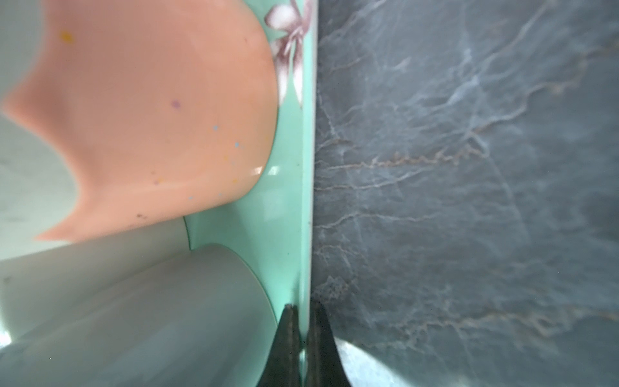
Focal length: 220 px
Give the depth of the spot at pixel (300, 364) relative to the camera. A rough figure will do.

Depth: 8 cm.

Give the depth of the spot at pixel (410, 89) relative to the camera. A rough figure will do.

Depth: 6 cm.

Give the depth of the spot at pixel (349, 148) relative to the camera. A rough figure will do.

Depth: 8 cm.

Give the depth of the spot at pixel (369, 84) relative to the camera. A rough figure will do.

Depth: 7 cm.

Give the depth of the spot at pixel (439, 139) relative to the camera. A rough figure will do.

Depth: 6 cm.

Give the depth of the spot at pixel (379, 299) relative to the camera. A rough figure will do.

Depth: 8 cm.

